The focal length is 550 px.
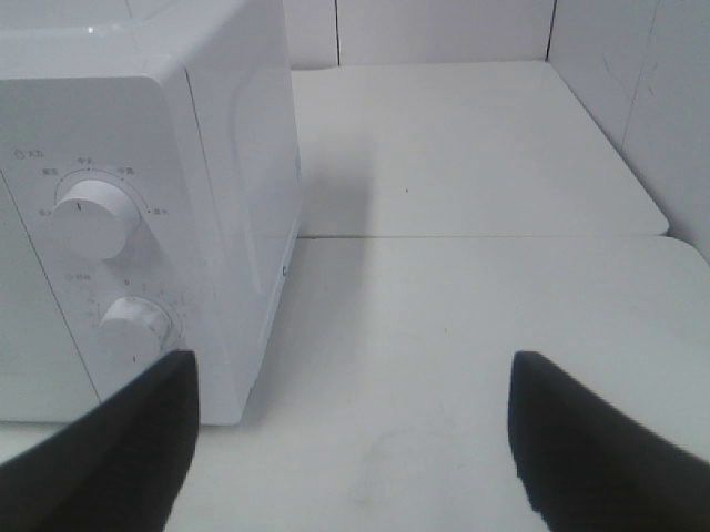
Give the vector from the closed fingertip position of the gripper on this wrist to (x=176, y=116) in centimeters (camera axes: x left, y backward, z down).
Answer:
(8.6, -14.6, -9.2)

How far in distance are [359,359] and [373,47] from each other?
2.436ft

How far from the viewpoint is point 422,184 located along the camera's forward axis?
0.682m

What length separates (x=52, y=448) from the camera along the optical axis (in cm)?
7.8

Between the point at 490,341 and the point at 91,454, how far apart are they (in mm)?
413

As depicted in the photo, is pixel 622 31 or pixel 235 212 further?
pixel 622 31

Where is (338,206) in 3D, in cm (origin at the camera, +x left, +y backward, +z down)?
(1.9, -64.6, -4.4)

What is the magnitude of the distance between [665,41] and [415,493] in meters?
0.549

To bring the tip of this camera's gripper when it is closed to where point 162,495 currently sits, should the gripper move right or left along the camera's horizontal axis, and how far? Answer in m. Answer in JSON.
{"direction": "left", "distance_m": 0.034}

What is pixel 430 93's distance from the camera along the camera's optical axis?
3.075 ft

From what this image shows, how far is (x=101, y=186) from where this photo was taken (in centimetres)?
27.6

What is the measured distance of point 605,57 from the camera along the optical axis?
2.533 feet

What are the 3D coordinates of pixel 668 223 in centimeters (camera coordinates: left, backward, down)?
(-32.9, -58.8, -2.2)

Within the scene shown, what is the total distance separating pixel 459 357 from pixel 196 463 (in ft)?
0.690

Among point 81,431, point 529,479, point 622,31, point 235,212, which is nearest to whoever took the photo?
point 81,431

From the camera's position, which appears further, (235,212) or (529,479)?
(235,212)

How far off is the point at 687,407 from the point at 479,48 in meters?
0.804

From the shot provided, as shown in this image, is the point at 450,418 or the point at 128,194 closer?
the point at 128,194

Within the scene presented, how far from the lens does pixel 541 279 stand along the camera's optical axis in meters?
0.521

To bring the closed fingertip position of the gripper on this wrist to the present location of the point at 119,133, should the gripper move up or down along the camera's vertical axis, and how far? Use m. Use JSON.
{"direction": "up", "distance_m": 0.084}

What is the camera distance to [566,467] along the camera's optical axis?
0.095 meters

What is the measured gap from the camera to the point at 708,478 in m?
0.075

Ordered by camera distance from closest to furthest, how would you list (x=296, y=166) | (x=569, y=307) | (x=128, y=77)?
1. (x=128, y=77)
2. (x=569, y=307)
3. (x=296, y=166)

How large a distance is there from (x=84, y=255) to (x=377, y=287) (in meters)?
0.287

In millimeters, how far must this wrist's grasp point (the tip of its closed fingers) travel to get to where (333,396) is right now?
309

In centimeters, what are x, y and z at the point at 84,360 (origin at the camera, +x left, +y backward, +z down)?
(17.1, -35.3, 7.3)

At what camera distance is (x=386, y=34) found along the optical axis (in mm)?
1019
